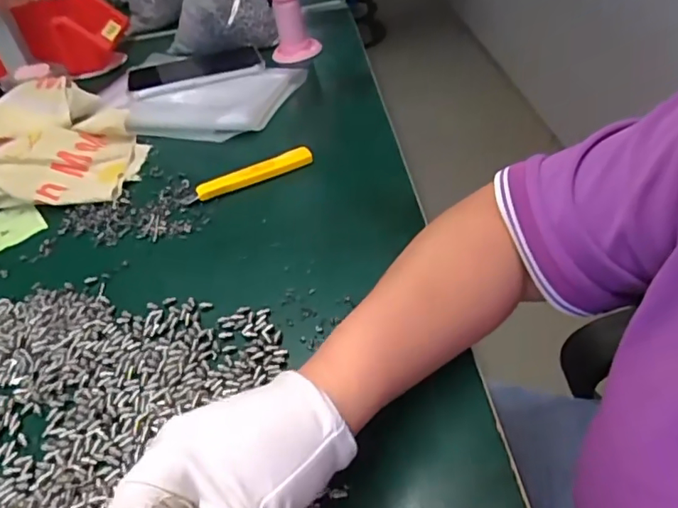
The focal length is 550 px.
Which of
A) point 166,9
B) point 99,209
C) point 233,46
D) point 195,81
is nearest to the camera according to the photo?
point 99,209

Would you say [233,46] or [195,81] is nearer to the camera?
[195,81]

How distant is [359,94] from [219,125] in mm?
177

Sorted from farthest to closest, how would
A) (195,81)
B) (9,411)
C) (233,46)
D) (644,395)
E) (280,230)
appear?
(233,46), (195,81), (280,230), (9,411), (644,395)

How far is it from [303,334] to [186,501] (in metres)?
0.17

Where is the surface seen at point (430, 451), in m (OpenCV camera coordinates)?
(0.051, 0.111, 0.308)

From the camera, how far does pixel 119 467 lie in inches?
12.78

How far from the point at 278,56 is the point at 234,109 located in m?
0.20

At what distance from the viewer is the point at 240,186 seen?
524 millimetres

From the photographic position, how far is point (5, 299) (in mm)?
448

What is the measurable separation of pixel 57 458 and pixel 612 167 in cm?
36.5

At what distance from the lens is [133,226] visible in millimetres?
502

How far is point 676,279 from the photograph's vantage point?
0.27m

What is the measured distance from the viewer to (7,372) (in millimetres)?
391

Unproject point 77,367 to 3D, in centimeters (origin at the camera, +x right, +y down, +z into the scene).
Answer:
(-18.4, 8.0, 38.6)

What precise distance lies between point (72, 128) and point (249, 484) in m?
0.53

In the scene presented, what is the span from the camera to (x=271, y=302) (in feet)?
1.34

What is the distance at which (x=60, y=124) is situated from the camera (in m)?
0.61

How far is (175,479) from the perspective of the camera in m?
0.22

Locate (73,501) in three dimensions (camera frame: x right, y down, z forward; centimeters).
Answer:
(-15.0, 14.0, 31.0)

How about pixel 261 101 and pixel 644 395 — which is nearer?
pixel 644 395

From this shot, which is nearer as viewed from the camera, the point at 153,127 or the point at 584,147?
the point at 584,147

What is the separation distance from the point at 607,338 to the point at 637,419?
0.25 m
